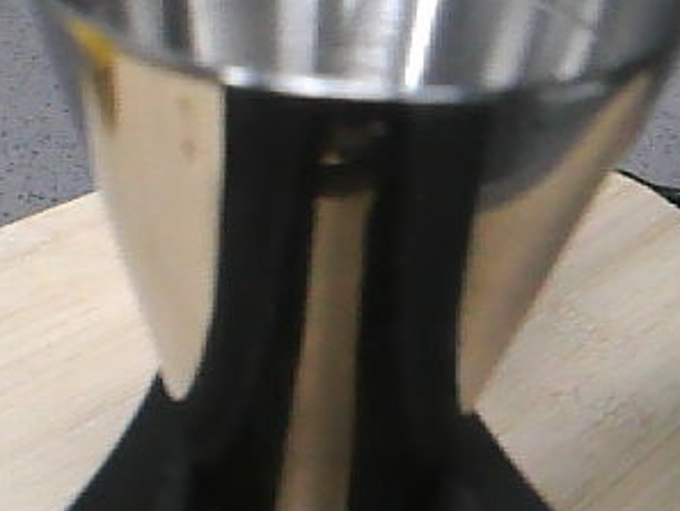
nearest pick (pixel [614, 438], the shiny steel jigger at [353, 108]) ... The shiny steel jigger at [353, 108]
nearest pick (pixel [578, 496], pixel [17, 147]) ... Pixel [578, 496]
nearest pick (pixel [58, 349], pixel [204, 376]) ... Pixel [204, 376]
